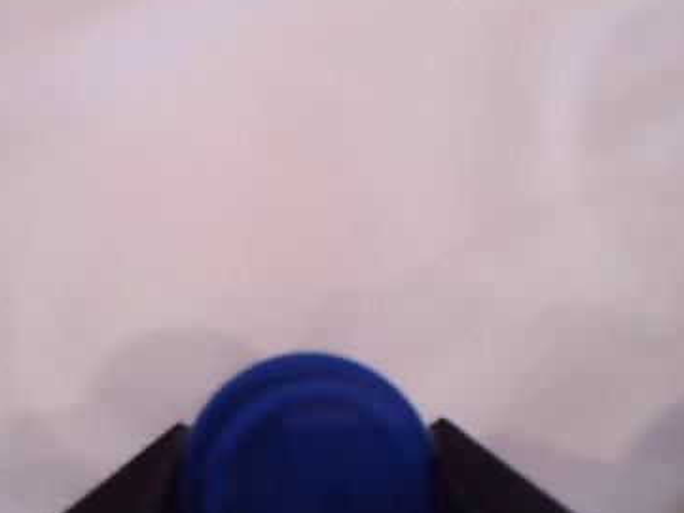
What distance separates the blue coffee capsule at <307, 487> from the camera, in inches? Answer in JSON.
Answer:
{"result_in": 4.3}
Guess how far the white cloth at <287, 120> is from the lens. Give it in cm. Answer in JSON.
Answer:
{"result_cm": 18.8}
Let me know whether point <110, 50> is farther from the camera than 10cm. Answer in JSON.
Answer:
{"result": true}
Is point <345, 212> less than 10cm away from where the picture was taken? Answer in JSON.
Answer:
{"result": false}
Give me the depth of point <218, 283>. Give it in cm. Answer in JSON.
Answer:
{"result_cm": 18.1}
